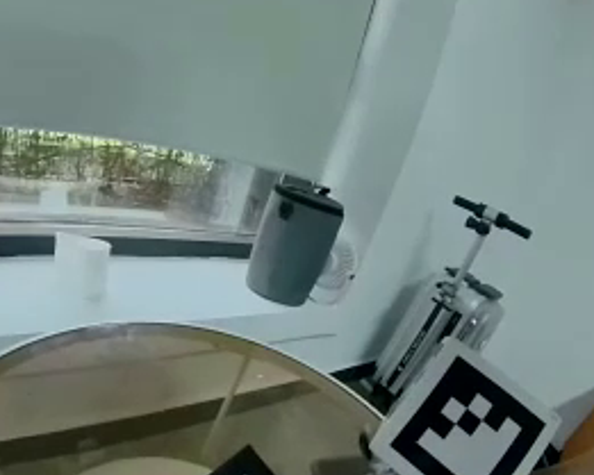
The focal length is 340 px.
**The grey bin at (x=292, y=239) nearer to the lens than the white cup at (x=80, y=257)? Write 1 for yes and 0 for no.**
0

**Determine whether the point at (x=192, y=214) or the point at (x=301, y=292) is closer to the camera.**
point at (x=301, y=292)

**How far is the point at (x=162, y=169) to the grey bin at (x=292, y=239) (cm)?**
40.8

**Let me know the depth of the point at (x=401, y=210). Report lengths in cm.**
104.2

